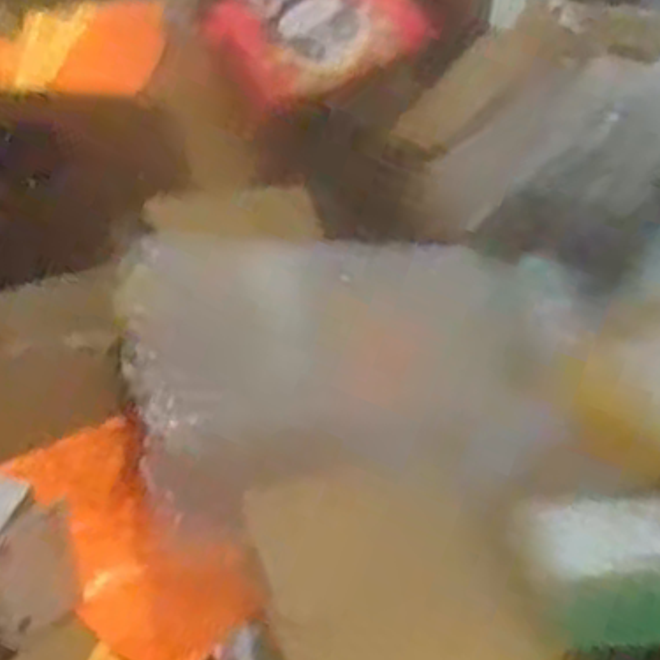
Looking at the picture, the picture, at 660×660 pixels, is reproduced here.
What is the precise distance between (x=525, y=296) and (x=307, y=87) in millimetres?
349

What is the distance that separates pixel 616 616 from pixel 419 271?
43.4 centimetres

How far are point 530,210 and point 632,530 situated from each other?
46.1 cm

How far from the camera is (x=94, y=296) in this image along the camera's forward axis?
1.277m

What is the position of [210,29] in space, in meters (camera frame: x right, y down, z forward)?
(-0.140, -0.352, 1.423)

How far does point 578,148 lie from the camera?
1.466 meters

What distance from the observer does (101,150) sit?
4.742ft

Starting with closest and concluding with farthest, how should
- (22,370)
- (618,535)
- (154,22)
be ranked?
1. (618,535)
2. (22,370)
3. (154,22)

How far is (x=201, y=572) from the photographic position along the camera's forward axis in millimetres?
1166

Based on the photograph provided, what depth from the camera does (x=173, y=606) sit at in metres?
1.151

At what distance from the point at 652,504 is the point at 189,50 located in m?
0.722

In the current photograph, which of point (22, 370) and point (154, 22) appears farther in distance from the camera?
point (154, 22)

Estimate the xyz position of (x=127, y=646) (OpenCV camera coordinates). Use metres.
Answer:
(-0.187, 0.291, 1.143)

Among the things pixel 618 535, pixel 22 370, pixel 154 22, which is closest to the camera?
pixel 618 535

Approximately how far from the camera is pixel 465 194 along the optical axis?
1.449m

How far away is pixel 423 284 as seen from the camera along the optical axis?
4.411 feet

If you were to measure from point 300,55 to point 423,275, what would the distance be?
302mm

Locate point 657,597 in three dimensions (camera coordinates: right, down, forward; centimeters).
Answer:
(27.3, 22.4, 108.0)

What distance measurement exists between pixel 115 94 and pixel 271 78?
0.621 ft

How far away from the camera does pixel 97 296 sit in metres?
1.276

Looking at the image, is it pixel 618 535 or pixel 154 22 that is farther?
pixel 154 22

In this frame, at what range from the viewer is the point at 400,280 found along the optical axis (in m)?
1.342
